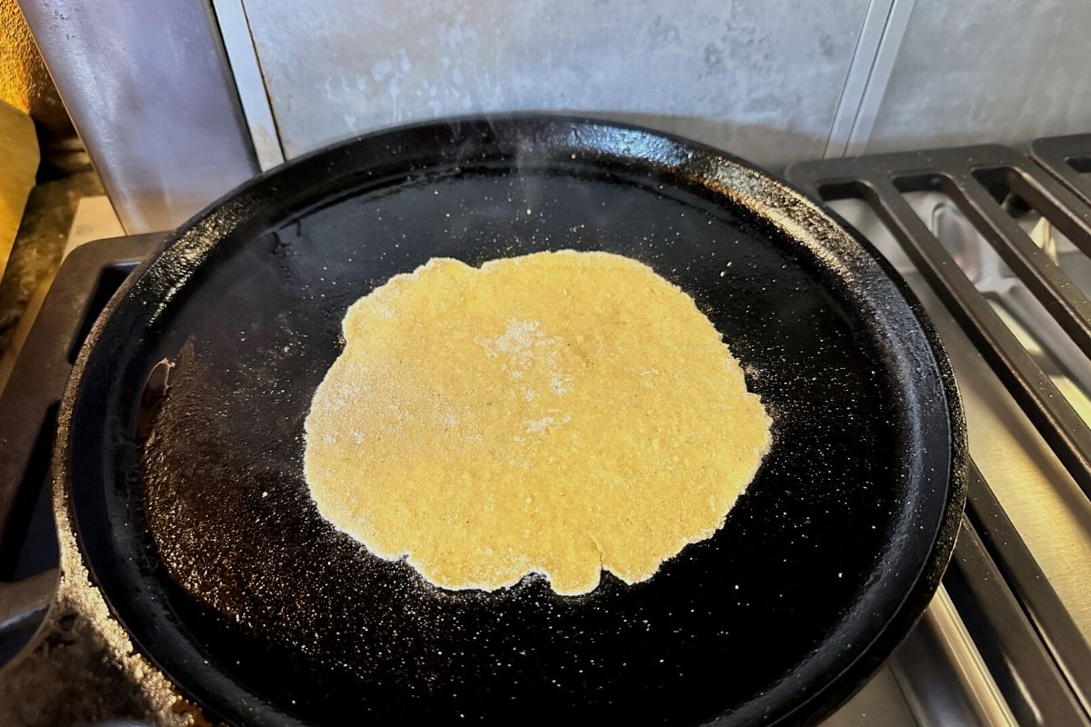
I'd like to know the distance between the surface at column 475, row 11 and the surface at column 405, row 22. 0.025 meters or so.
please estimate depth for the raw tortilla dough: Somewhere near 0.316 meters.
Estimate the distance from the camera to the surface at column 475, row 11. I'd estimate 0.355 meters.
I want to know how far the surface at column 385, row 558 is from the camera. That's 0.289 meters.
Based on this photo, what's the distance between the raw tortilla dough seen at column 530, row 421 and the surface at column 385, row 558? ~0.061 meters
